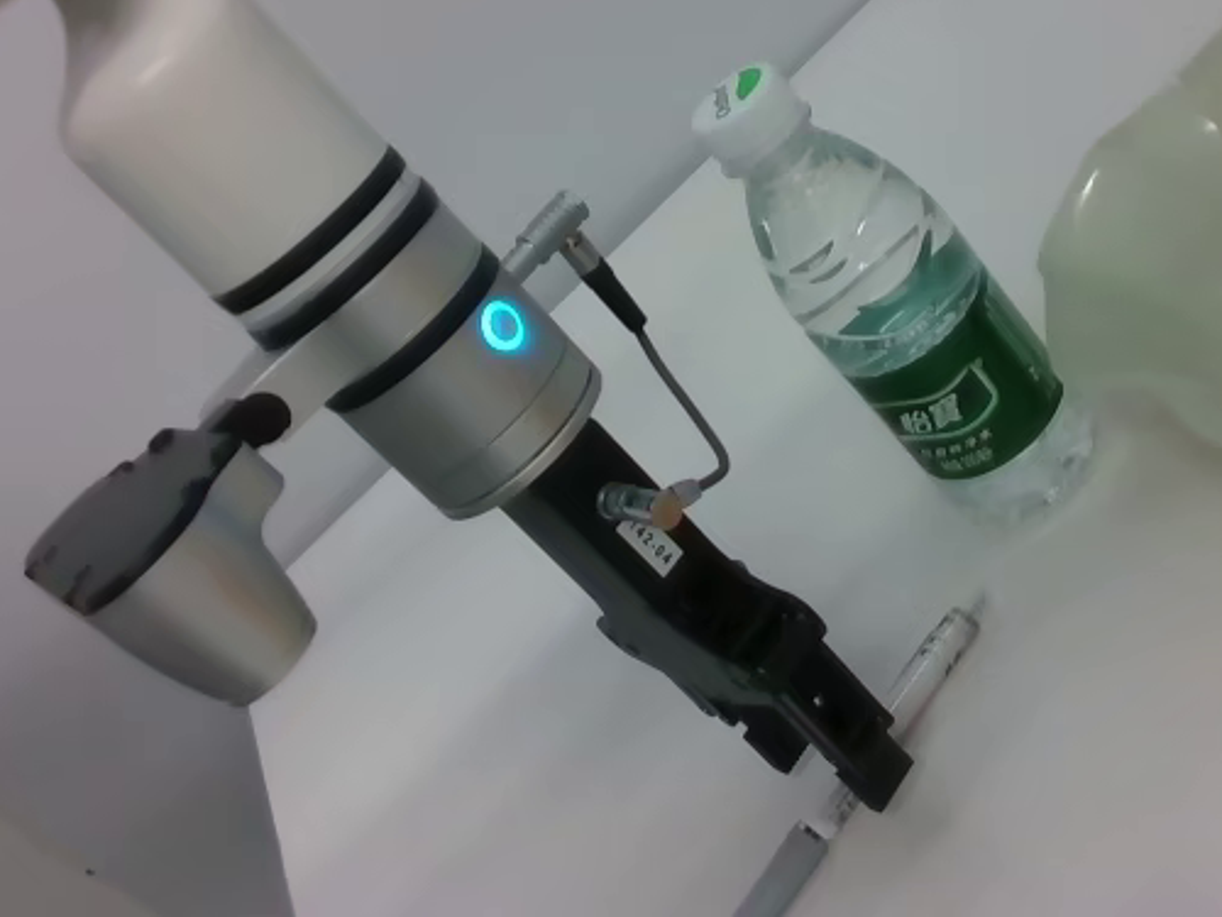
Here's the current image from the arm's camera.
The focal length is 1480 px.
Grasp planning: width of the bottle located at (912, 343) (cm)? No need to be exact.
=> 6 centimeters.
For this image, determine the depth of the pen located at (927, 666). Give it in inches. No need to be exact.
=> 19 inches.
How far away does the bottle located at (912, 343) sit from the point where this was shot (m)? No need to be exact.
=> 0.46 meters.
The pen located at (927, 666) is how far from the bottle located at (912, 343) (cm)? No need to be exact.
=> 10 centimeters.
